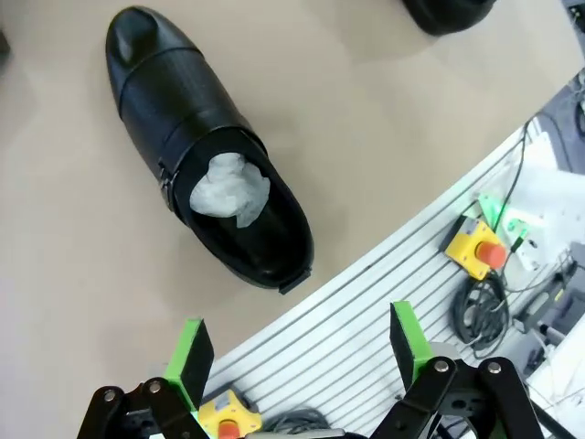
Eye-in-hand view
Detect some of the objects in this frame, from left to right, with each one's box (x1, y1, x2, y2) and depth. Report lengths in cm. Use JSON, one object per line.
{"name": "black leather shoe", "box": [106, 6, 314, 294], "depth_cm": 20.9}
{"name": "crumpled white paper", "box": [189, 153, 270, 229], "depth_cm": 22.7}
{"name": "coiled black cable", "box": [261, 408, 331, 434], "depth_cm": 52.7}
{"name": "coiled black cable", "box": [451, 273, 510, 359], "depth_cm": 54.2}

